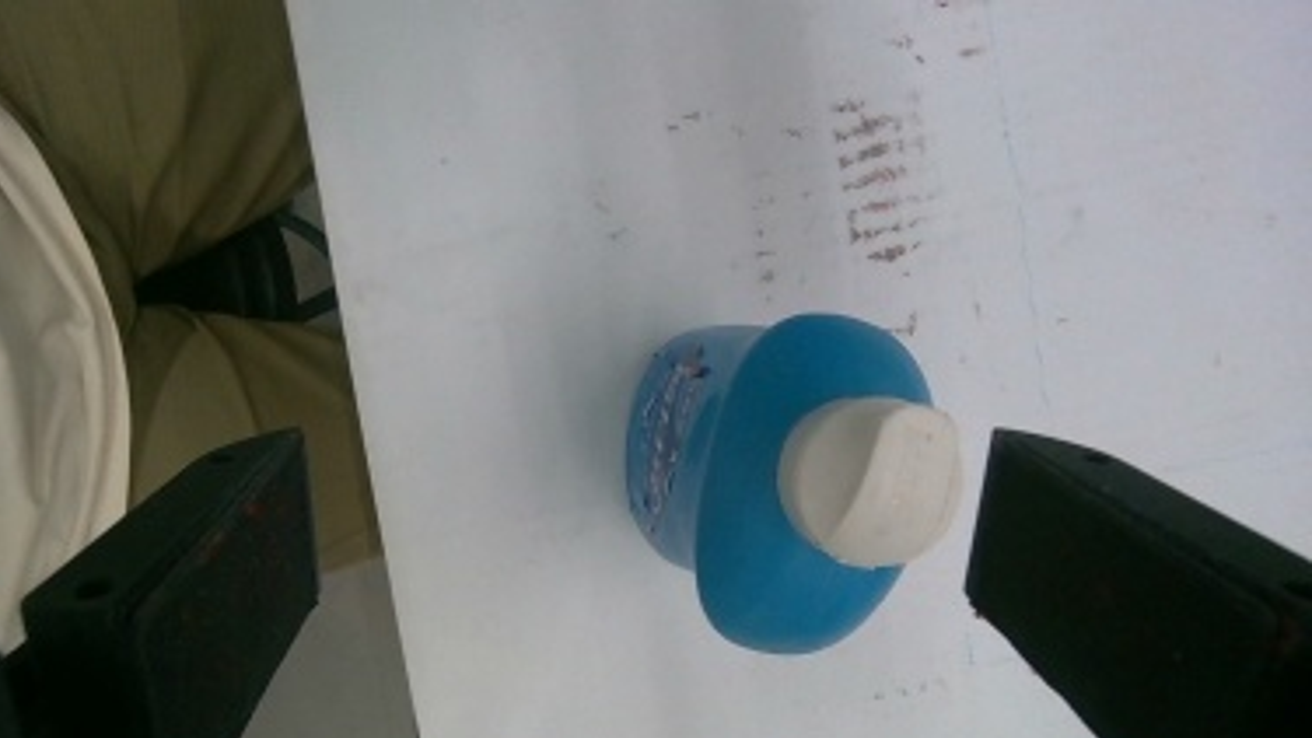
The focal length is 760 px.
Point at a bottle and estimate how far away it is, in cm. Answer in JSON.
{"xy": [795, 459], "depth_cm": 14.8}
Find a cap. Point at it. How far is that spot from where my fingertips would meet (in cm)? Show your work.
Where the fingertips would meet: pixel (629, 463), depth ≈ 11.2 cm
Cap: pixel (872, 452), depth ≈ 13.5 cm
Forward = object depth − fingertip depth = 13.5 − 11.2 = 2.3 cm
Right of the fingertips ≈ 4.5 cm
Down from the fingertips ≈ 0.0 cm
Straight-line distance = √(forward² + right² + down²) = √(2.3² + 4.5² + 0.0²) = 5.1 cm
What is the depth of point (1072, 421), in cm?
34.0
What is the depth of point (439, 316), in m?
0.328
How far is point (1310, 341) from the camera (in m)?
0.342
